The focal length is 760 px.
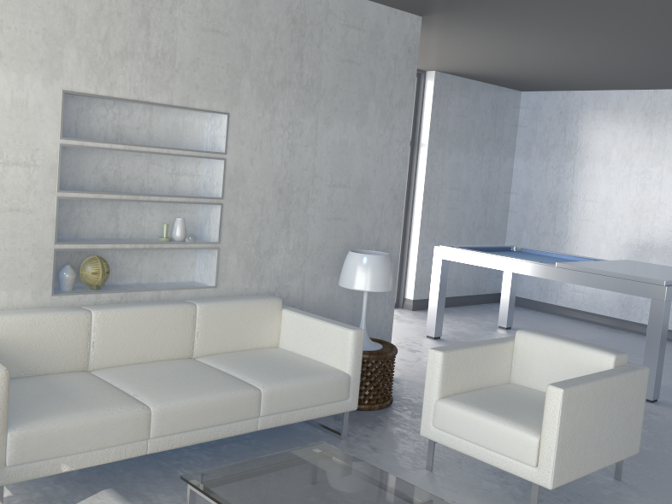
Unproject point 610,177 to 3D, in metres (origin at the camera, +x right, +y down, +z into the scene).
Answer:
(2.91, -0.79, 7.93)

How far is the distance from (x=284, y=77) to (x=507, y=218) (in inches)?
199

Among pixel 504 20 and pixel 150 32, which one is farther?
pixel 504 20

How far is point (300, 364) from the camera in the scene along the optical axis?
4.00m

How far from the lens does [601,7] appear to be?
4.39 metres

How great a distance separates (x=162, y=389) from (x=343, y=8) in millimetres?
2597

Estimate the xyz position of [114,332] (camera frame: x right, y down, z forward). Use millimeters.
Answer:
(-1066, 388, 3693)

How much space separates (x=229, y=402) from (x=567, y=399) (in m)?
1.48

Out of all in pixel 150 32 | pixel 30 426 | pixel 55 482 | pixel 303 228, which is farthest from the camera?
pixel 303 228

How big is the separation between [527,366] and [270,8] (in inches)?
96.4

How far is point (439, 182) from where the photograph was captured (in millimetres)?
7986

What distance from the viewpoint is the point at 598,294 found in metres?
8.06

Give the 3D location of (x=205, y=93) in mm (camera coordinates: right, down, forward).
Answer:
(-704, -858, 4111)

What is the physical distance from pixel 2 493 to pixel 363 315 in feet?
7.69

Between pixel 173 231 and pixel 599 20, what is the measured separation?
2.94 meters

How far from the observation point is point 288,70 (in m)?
4.46

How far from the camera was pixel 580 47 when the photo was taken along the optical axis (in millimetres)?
5692

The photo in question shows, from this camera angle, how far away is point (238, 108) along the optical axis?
427 cm

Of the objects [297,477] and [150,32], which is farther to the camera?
[150,32]

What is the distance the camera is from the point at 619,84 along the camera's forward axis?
7419 mm

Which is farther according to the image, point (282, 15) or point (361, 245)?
point (361, 245)

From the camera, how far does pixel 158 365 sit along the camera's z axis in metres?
3.78

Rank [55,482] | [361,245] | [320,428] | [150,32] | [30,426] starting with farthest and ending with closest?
[361,245]
[320,428]
[150,32]
[55,482]
[30,426]
